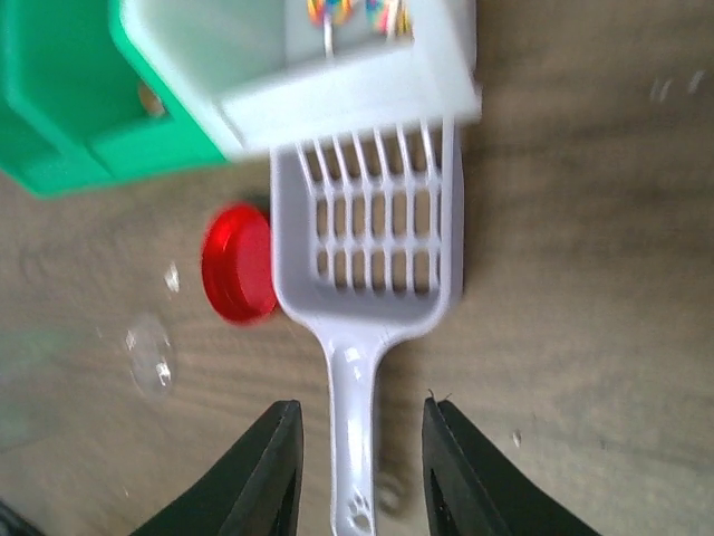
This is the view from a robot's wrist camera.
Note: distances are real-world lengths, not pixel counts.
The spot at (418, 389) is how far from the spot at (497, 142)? 105 millimeters
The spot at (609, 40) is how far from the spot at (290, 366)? 195 millimeters
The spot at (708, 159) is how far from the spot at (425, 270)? 99 millimeters
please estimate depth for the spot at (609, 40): 141 millimeters
